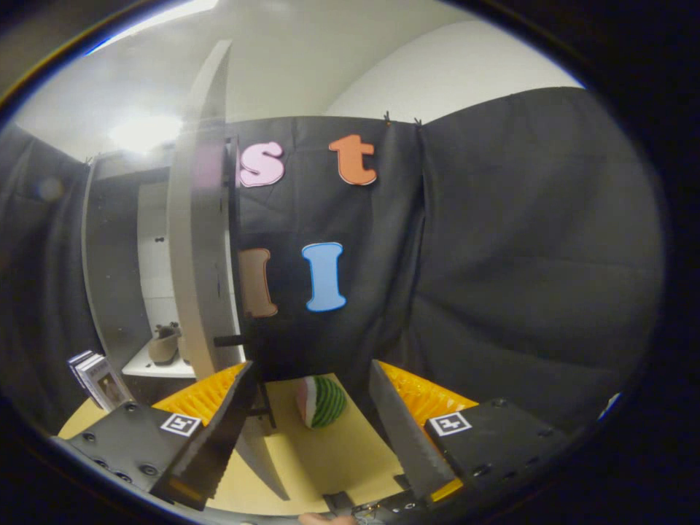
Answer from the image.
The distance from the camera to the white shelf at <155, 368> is thirty-nine centimetres.
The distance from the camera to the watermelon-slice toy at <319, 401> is sixty-nine centimetres.
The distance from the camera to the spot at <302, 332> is ninety-nine centimetres.
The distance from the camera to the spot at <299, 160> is ninety-four centimetres.
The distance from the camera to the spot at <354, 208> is one hundred centimetres.
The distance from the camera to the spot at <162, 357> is forty centimetres.
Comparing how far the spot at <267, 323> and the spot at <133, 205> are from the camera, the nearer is the spot at <133, 205>.
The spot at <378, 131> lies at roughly ninety-eight centimetres from the camera.
